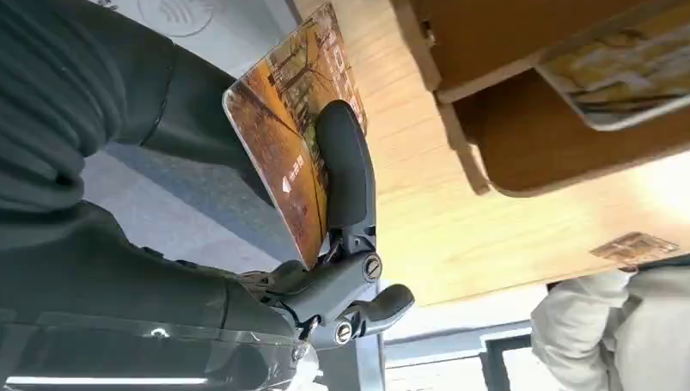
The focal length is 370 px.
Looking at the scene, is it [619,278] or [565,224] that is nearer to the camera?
[565,224]

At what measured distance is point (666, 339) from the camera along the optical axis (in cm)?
68.3

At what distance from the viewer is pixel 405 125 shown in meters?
0.266

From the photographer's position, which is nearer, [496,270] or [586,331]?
[496,270]

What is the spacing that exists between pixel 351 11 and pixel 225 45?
0.067m

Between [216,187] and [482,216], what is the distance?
139.5cm

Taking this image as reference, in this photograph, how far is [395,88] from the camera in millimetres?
240

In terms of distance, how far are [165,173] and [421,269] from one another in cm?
133.5

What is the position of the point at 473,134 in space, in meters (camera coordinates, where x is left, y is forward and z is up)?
(-0.039, 0.112, 0.018)

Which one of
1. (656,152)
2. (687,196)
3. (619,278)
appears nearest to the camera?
(656,152)

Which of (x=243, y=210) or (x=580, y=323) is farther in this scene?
(x=243, y=210)

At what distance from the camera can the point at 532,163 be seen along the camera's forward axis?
3.86 inches

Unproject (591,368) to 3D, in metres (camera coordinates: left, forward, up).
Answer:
(-0.509, 0.756, -0.357)

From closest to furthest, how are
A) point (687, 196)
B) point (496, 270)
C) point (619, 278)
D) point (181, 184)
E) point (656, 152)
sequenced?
point (656, 152)
point (687, 196)
point (496, 270)
point (619, 278)
point (181, 184)

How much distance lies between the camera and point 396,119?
26.2 cm

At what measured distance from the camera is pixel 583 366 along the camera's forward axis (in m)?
0.761

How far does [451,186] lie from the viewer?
327 mm

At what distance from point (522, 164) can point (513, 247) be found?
36.2 centimetres

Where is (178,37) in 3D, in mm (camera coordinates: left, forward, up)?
(82, 182, 78)

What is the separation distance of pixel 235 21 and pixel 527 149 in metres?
0.144

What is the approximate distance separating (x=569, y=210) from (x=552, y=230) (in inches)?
1.52

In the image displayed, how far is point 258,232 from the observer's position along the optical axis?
6.196 feet

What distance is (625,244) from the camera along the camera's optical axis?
42.1 centimetres
